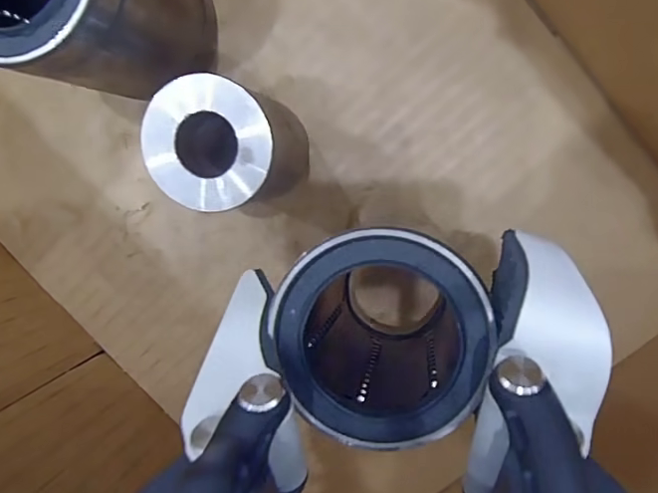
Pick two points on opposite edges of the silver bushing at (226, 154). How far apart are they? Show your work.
Actual span: about 3.6 cm
Opposite edges: (205, 73), (239, 205)
Span in pixels = sqrt((239 - 205)^2 + (205 - 73)^2) = 136 px
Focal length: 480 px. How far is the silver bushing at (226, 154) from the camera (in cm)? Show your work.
Depth = focal length * actual span / span in pixels = 480 * 3.6 / 136 = 12.7 cm
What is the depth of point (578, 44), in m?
0.156
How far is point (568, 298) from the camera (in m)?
0.088
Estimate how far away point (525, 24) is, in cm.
16.4
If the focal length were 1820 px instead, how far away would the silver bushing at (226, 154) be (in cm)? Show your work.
Depth = focal length * actual span / span in pixels = 1820 * 3.6 / 136 = 48.2 cm
